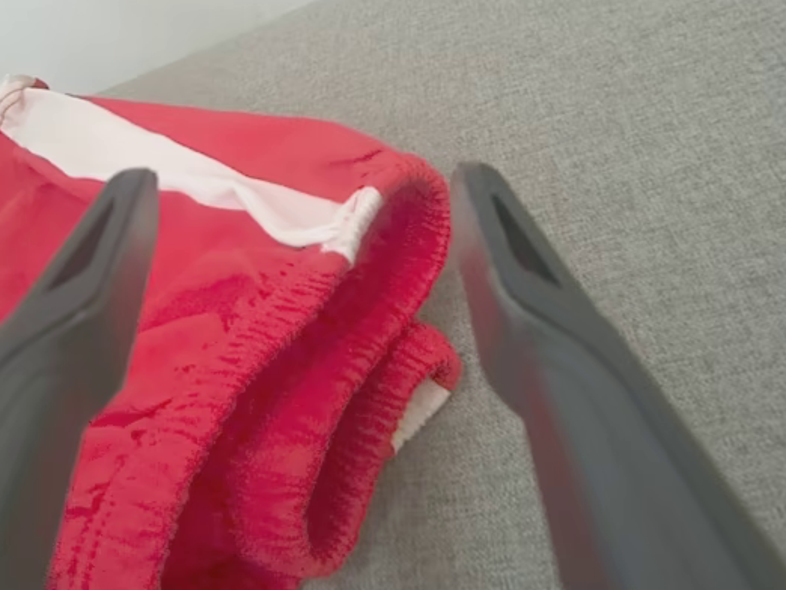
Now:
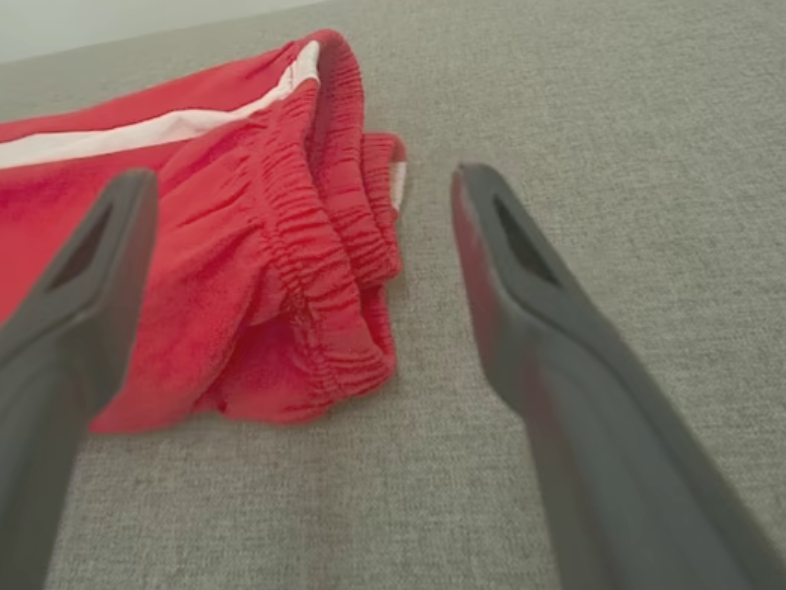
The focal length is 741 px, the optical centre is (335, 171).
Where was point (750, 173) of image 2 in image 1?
[759, 236]
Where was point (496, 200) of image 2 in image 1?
on the gripper
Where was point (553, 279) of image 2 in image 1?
on the gripper
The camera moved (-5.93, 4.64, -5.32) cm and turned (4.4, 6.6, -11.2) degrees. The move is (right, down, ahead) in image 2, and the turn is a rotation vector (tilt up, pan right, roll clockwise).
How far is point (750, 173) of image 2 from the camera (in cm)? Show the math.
Same point in image 1: (759, 236)
Lens distortion: small
With the camera's turn undone = (759, 236) rotated by (-4.4, -6.6, 11.2) degrees = (633, 358)
Disparity in y = 358 − 173 = 185 px
Pixels from centre = 358 − 171 = 187 px
Depth = (focal length × move down − pixels from centre × move ahead) ÷ disparity = (741 × 4.64 − 187 × (-5.32)) ÷ 185 = (3438.24 − (-994.84)) ÷ 185 = 4433.08 ÷ 185 = 24.0 cm
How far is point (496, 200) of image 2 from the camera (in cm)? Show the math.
Same point in image 1: it moves with the camera, so can't triangulate
Depth by eye ≈ 10.2 cm
